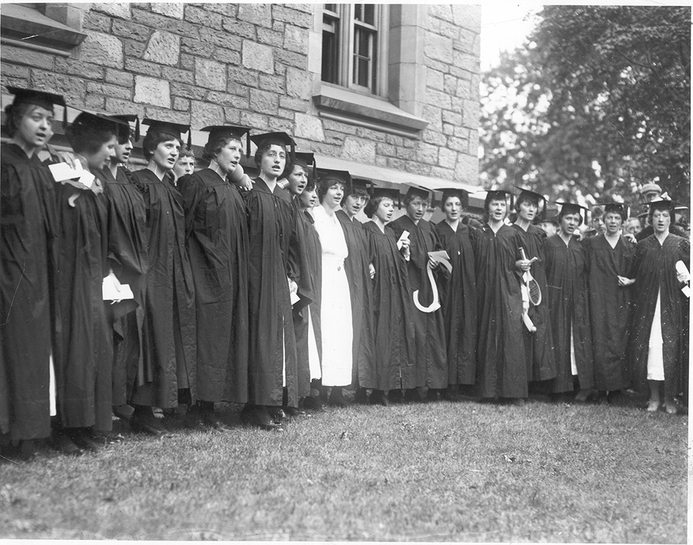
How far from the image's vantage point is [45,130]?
487 centimetres

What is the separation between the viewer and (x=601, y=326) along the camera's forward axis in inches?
346

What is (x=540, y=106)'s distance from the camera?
25.5 metres

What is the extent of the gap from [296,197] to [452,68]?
5.28 meters

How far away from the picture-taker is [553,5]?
15.2m

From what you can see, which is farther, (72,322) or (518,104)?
(518,104)

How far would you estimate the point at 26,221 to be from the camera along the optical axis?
15.7ft

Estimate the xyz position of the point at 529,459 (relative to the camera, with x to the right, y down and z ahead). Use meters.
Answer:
(1.29, 1.32, 5.75)

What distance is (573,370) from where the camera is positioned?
8805mm

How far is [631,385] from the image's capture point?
28.9ft

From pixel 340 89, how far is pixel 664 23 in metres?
5.72

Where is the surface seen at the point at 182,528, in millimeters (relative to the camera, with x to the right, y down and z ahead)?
(-799, 1248, 3951)

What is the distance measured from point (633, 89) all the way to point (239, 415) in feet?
36.9

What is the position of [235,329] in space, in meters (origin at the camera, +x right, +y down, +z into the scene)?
(-0.84, 0.43, 6.15)

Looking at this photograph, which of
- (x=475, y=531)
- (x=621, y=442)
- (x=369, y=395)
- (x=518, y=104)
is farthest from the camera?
(x=518, y=104)

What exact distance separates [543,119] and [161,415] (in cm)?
2087

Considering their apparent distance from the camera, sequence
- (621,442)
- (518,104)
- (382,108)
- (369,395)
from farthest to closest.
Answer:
1. (518,104)
2. (382,108)
3. (369,395)
4. (621,442)

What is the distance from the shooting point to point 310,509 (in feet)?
14.0

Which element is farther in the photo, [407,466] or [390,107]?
[390,107]

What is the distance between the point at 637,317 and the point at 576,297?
67 cm

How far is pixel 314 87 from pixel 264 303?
4382 millimetres

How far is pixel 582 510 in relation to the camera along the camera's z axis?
469 cm

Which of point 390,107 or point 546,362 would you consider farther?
point 390,107
